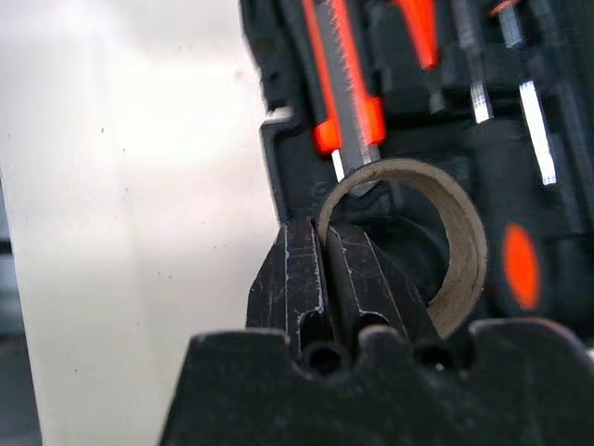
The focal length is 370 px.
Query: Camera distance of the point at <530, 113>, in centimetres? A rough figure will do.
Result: Its depth is about 15 centimetres.
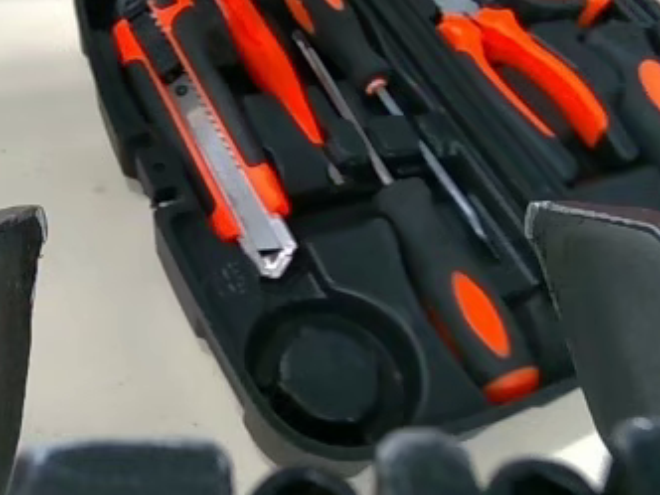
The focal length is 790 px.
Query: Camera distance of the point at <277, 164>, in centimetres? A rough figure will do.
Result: Its depth is about 29 centimetres.
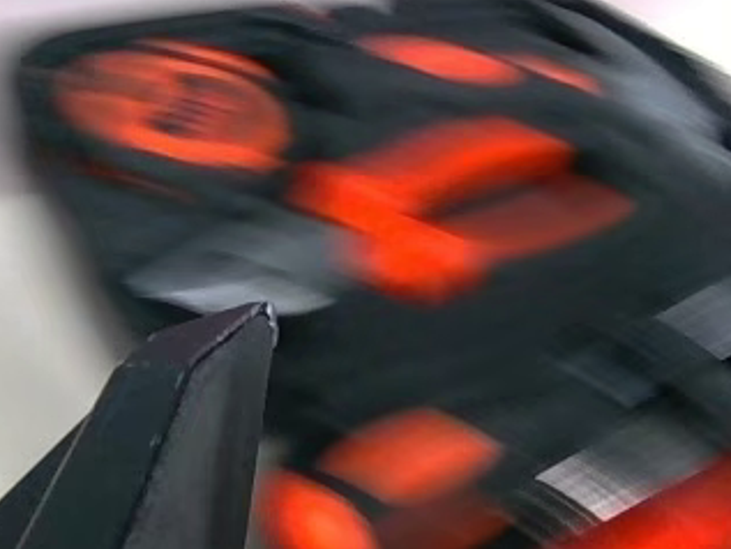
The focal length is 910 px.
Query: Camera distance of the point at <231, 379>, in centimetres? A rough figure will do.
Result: Its depth is about 9 centimetres.
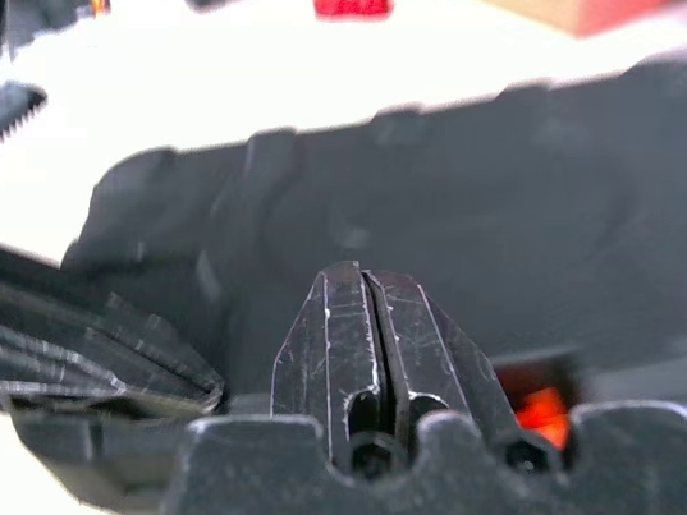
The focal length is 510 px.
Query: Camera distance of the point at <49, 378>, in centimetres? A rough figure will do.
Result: Its depth is about 9 centimetres.
